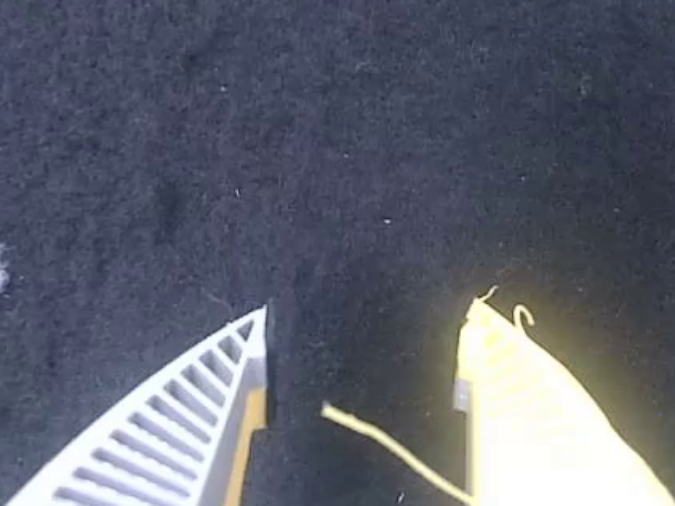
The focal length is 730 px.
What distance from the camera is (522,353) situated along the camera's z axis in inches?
4.61

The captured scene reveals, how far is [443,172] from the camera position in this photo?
170 mm

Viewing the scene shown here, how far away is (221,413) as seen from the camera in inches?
4.19

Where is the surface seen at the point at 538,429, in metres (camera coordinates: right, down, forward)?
(0.027, 0.024, 0.099)

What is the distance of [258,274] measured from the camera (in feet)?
0.532

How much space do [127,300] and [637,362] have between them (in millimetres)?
116

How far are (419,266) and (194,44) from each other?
0.074 m

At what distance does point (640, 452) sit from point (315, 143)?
0.332 ft

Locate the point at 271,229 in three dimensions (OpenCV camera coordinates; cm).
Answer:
(-1.5, -0.5, 16.4)

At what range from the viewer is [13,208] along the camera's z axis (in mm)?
159

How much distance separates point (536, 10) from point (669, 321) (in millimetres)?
82

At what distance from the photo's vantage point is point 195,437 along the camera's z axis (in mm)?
103

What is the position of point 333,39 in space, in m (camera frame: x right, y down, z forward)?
(-0.001, -0.051, 0.173)

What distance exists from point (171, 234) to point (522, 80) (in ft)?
0.300

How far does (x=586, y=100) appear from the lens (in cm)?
17.7

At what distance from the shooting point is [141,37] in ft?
0.553

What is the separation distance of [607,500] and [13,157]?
5.38 inches

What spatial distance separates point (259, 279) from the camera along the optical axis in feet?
0.531
